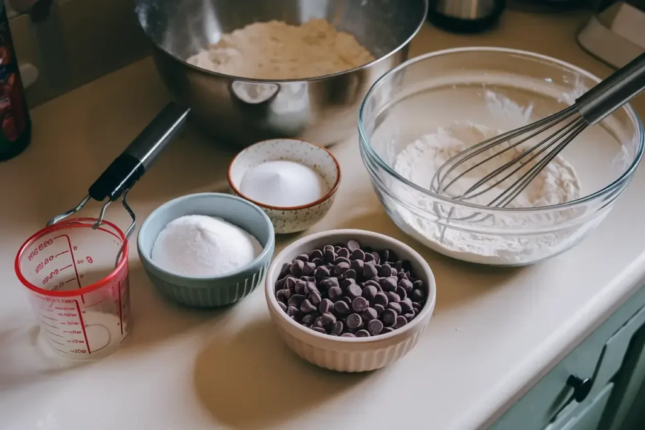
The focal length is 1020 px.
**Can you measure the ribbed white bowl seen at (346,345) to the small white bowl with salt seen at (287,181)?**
193 mm

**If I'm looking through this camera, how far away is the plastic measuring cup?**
803 mm

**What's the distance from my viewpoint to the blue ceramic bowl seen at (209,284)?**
755 mm

